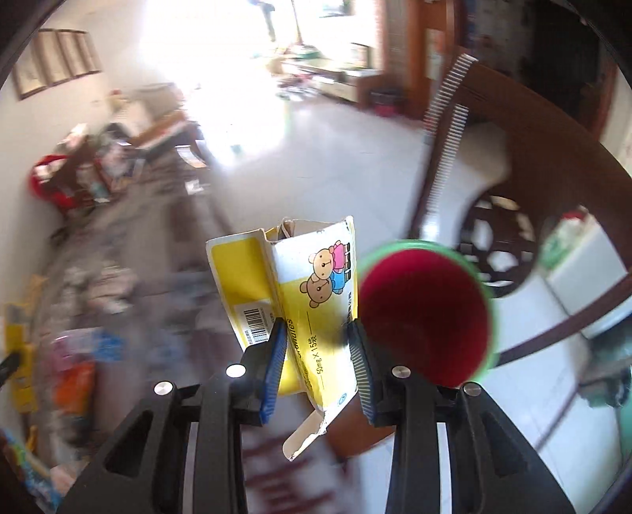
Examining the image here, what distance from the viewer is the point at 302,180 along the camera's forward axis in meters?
1.560

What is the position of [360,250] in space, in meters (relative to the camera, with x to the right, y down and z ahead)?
(0.216, -0.080, 1.185)

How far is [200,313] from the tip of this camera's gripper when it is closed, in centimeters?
20.0

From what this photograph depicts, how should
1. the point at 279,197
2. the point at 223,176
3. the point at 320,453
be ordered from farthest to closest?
the point at 223,176 > the point at 279,197 > the point at 320,453

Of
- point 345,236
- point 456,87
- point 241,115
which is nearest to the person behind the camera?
point 345,236

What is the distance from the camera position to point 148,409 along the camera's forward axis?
5.0cm

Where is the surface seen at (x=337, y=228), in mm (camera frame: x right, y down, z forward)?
(9, -16, 103)

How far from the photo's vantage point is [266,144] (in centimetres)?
194.2

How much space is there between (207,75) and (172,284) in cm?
532.1

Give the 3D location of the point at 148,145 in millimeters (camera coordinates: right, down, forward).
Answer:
(-1504, -1084, 1580)

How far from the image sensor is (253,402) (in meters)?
0.063

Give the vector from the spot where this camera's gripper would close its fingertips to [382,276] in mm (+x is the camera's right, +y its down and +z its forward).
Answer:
(119, -18, 305)

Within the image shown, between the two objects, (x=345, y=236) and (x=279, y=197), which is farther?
(x=279, y=197)

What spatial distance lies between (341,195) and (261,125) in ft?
5.009

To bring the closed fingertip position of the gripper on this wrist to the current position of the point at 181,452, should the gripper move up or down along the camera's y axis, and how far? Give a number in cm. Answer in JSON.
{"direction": "down", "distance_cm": 1.8}

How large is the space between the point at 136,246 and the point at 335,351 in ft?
1.409

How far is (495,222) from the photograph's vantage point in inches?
11.92

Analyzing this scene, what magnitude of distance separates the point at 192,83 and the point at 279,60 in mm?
1867

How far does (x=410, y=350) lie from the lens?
47.7 cm

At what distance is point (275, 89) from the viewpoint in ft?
9.873

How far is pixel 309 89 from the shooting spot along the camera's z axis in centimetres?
257.1

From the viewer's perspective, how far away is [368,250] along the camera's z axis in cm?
118.1

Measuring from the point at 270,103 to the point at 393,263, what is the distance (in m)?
3.117

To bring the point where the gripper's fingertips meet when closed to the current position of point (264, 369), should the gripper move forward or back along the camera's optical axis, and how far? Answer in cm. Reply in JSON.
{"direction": "back", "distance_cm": 5.3}

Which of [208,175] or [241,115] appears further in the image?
[241,115]

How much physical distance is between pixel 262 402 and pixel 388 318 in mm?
495

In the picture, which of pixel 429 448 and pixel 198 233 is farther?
pixel 198 233
